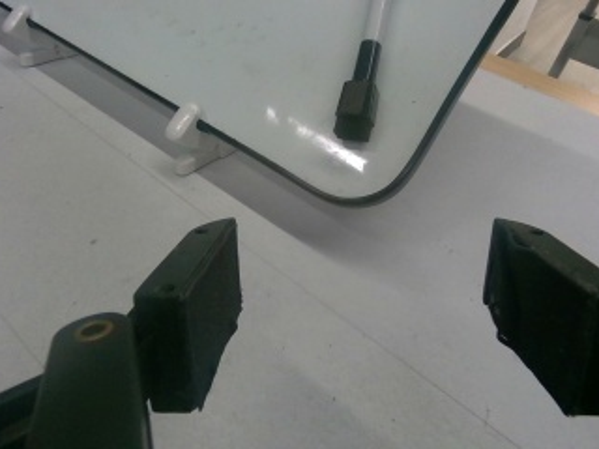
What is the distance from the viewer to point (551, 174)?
262mm

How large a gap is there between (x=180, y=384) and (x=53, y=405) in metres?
0.02

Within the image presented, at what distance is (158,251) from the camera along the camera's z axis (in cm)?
19.8

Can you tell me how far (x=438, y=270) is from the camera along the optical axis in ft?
0.66

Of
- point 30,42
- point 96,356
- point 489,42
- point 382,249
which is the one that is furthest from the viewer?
point 30,42

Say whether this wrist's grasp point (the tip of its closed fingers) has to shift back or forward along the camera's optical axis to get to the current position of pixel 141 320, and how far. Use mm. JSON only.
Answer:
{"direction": "back", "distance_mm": 41}

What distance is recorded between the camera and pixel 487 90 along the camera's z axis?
1.100ft

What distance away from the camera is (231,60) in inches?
8.67

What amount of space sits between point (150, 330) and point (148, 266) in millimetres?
129

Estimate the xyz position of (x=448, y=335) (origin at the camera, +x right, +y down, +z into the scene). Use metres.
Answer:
(0.066, 0.049, 0.176)

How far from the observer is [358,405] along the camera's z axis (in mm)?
154

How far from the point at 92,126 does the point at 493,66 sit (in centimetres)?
36.1

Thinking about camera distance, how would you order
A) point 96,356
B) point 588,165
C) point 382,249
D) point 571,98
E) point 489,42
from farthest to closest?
point 571,98
point 588,165
point 382,249
point 489,42
point 96,356

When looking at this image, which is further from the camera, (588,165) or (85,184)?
(588,165)

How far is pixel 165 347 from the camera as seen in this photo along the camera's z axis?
7.1 centimetres

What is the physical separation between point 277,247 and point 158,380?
132 mm

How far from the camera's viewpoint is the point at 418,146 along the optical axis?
17.7 centimetres

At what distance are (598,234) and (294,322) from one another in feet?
0.62

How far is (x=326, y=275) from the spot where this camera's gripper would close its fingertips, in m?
0.08

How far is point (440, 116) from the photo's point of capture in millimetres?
175

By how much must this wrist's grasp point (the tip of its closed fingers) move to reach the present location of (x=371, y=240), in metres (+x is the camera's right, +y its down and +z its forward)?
(0.021, 0.002, 0.100)

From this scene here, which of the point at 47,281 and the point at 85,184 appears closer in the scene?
the point at 47,281

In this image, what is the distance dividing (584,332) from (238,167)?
0.20 meters

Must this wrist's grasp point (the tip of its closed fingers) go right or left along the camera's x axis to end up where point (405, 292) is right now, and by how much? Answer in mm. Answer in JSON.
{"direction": "right", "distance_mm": 34}

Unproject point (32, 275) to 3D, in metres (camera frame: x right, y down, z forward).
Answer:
(-0.116, 0.023, 0.185)

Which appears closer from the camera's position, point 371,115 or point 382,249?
point 371,115

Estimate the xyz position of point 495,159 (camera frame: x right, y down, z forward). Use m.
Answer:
(0.134, -0.044, 0.269)
